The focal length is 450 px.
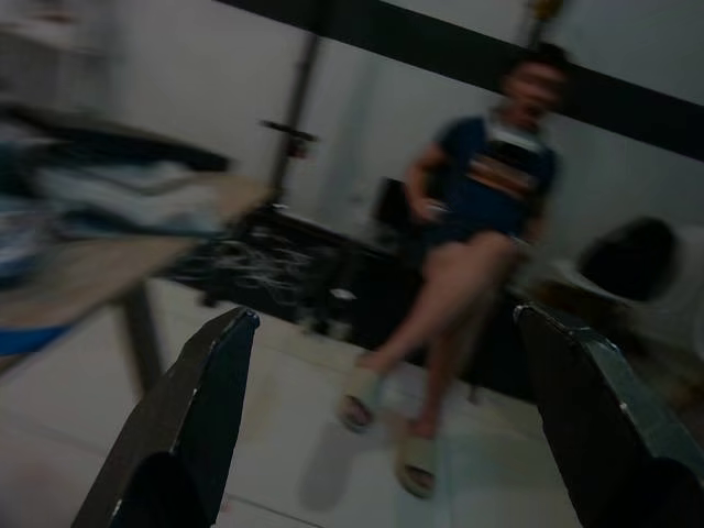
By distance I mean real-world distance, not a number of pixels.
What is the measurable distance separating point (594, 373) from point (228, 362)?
68mm

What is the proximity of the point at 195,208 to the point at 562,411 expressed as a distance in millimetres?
424

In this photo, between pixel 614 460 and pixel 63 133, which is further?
pixel 63 133

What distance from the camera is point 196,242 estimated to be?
1.395 ft

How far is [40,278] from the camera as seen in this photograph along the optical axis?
304 mm

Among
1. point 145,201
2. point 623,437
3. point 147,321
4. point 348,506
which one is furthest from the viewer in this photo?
point 348,506

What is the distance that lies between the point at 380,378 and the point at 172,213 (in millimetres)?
672

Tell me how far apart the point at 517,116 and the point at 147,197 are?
4.053ft

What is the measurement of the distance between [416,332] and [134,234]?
757 millimetres

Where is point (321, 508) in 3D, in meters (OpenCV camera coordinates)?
(-0.082, 0.548, 0.985)

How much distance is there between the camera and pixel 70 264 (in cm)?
32.8

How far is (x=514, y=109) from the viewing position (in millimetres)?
1383

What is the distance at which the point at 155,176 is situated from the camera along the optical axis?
0.520 meters

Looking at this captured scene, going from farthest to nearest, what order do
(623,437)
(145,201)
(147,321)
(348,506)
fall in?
(348,506), (147,321), (145,201), (623,437)

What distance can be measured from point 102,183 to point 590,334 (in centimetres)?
46.9

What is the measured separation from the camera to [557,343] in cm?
9.1

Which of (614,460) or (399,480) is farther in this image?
(399,480)

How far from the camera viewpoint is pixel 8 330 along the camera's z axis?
253mm

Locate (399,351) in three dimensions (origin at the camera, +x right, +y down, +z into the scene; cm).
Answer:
(9.5, 20.7, 103.0)

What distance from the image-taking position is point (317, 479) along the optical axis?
41.48 inches

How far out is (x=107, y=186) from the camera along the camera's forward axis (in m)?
0.437

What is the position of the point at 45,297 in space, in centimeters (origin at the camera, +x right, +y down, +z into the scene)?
(-20.4, 2.4, 28.8)

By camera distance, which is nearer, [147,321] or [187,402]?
[187,402]
